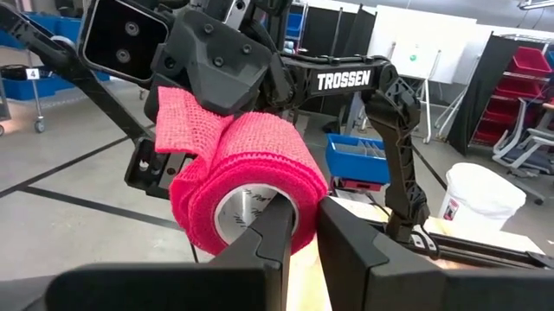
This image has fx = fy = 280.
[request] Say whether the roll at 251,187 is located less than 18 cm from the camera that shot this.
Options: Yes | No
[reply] Yes
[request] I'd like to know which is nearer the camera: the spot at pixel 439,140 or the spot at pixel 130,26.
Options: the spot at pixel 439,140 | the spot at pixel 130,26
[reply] the spot at pixel 130,26
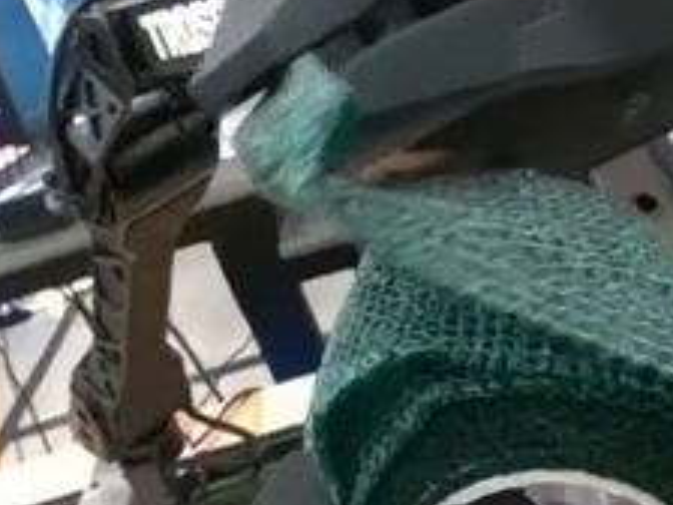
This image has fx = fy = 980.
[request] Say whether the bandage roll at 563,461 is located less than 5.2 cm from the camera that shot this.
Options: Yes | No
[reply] No
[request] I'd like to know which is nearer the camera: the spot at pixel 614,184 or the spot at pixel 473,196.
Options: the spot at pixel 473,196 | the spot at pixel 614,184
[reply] the spot at pixel 473,196
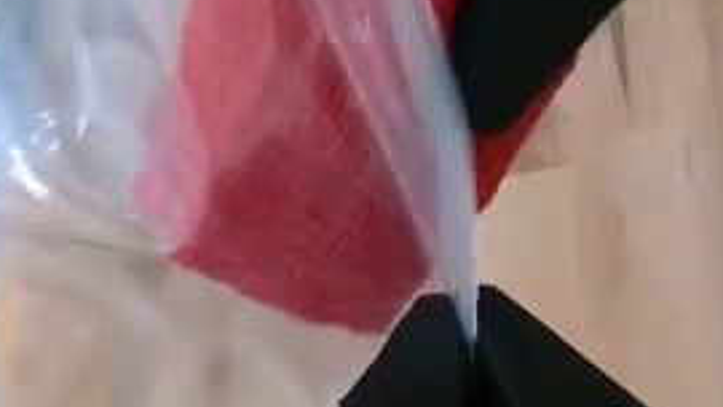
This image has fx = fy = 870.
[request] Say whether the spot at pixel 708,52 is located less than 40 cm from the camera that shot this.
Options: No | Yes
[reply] Yes
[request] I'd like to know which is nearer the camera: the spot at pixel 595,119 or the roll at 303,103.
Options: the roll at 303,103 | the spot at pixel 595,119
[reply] the roll at 303,103
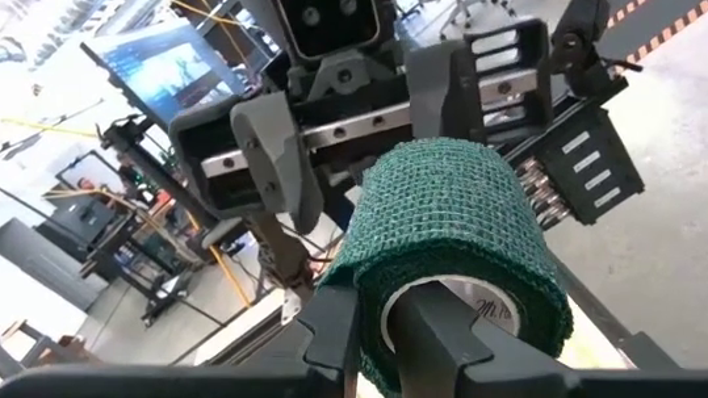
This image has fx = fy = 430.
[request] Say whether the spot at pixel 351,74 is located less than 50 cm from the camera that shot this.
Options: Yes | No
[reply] Yes
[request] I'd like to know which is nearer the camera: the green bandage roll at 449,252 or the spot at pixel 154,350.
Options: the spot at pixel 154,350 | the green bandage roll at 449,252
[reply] the green bandage roll at 449,252
